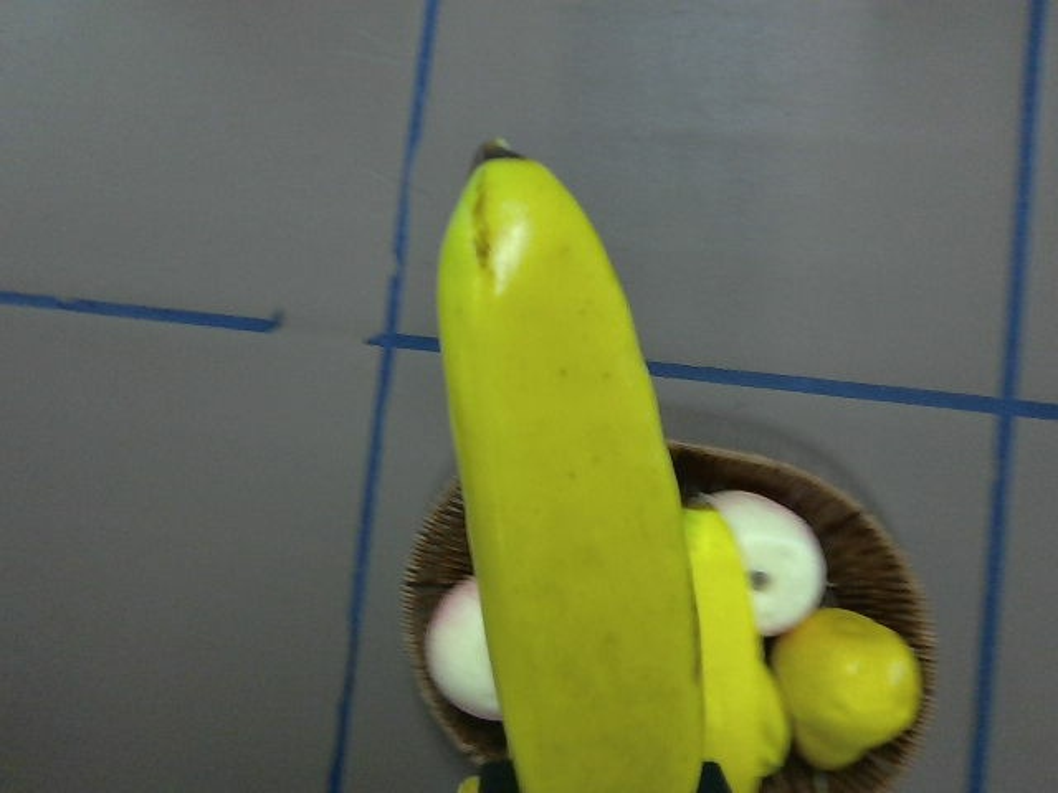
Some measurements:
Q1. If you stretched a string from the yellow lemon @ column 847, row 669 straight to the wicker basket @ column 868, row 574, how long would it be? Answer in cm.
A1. Approx. 7.2 cm.

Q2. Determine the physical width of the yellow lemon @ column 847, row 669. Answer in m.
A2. Approx. 0.073 m.

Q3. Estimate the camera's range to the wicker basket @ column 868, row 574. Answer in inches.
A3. Approx. 17.7 in.

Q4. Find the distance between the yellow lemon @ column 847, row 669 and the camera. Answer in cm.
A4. Approx. 40.0 cm.

